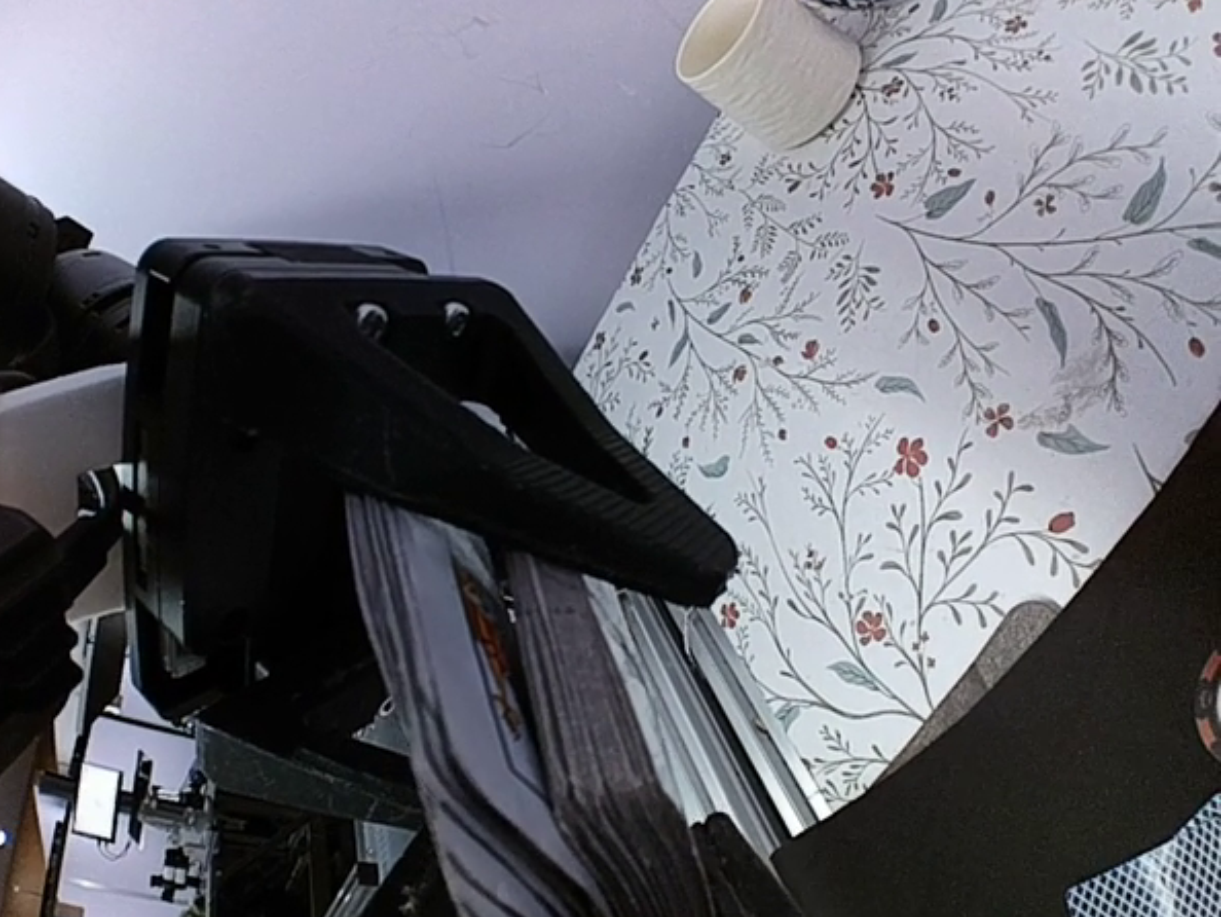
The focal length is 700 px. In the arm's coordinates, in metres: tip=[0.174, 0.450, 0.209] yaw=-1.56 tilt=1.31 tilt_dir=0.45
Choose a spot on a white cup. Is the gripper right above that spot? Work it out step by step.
White cup: pixel (765, 60)
Where the gripper would land: (1063, 812)
Gap right in the image: about 0.037 m, after correcting for the viewing angle (in raw pixels, the point is left of the landing spot)
Gap up in the image: about 0.397 m
Image right, in the arm's axes = (cos(yaw), sin(yaw)) = (cos(-1.56), sin(-1.56)) = (0.011, -1.000)
Image up, in the arm's axes = (-sin(yaw), cos(yaw)) = (1.000, 0.011)
Move = gap right * image right + gap up * image up = 0.037 * (0.011, -1.000) + 0.397 * (1.000, 0.011) = (0.397, -0.033) m
Goal = tip + move = (0.174, 0.450) + (0.397, -0.033) = (0.571, 0.417) m
Distance to move = sqrt(0.397^2 + (-0.033)^2) = 0.398 m
Lined up (within 0.02 m)? 0.398 >= 0.02, so no
